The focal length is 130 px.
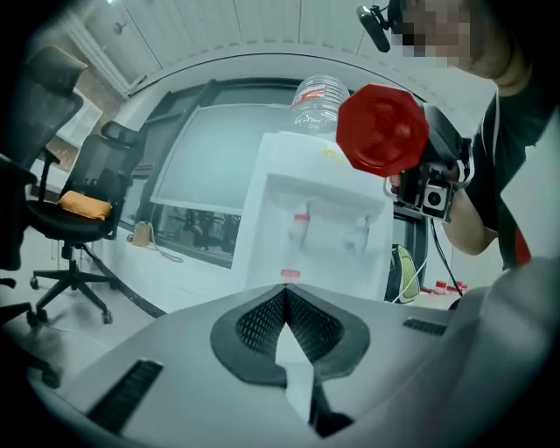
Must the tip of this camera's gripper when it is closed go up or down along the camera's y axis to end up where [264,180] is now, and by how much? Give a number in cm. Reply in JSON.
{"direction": "up", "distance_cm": 12.5}

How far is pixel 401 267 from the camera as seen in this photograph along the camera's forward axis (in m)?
0.57

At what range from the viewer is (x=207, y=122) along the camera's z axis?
1171 millimetres

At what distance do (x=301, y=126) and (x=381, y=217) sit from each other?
32.9 cm

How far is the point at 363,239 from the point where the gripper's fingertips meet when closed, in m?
0.16

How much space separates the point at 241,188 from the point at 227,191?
0.11 metres

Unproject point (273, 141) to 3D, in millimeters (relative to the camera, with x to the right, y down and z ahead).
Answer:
(-15, -158, 236)

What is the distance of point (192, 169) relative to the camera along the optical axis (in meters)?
1.07

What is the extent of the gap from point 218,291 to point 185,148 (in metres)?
1.43

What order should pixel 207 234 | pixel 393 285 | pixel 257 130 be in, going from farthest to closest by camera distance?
pixel 257 130
pixel 207 234
pixel 393 285

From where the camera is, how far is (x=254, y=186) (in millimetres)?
221

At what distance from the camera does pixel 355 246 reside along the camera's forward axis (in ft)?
0.68

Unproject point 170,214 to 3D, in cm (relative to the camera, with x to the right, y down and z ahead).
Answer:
(-103.1, -6.2, 102.0)

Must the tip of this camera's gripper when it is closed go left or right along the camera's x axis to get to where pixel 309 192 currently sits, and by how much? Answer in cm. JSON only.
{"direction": "right", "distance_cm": 4.4}

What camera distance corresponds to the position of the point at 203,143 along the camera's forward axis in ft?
3.67

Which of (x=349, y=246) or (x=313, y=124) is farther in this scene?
(x=313, y=124)

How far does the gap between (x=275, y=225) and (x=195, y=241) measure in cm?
103.0

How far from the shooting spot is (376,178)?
239mm

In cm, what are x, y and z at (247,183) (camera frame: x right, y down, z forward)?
(-27.4, -31.1, 103.3)

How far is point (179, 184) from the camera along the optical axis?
105.3 cm

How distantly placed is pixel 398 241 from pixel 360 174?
48.14 inches

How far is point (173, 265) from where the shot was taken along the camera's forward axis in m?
0.64

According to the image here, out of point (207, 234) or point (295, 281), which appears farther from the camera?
point (207, 234)

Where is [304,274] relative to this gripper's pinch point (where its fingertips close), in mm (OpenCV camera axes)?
(36, 44, 121)

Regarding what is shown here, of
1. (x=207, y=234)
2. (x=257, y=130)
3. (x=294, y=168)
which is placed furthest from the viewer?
(x=257, y=130)

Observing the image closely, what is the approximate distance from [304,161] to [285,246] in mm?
161
